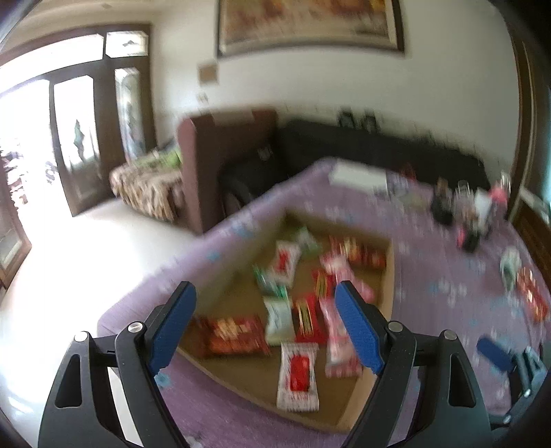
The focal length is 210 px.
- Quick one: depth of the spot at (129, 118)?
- 234.1 centimeters from the camera.
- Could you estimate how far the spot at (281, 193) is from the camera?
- The camera is 51.9 centimeters from the spot at (281, 193).
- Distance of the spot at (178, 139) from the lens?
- 124.4 centimeters from the camera.
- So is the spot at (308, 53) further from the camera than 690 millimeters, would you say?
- Yep.
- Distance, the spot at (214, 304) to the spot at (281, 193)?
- Approximately 33.9 centimeters.
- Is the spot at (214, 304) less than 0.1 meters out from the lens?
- Nope.
